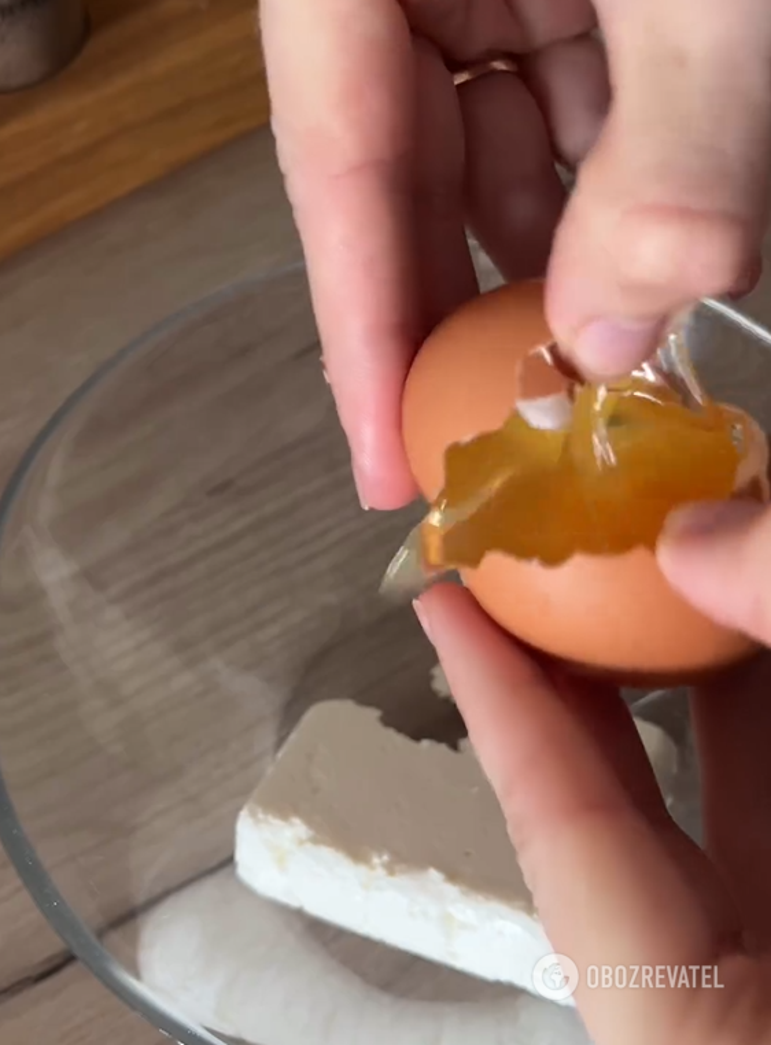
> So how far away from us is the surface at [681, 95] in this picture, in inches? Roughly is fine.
It's 9 inches away.
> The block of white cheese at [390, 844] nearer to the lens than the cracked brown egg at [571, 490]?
No
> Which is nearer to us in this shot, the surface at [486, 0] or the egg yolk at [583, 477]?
Pretty sure it's the egg yolk at [583, 477].
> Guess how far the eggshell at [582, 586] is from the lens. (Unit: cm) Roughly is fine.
Roughly 25 centimetres.
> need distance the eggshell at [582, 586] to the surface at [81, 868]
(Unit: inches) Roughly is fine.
Straight line: 4 inches.
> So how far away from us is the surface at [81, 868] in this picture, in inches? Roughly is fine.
Roughly 13 inches from the viewpoint.
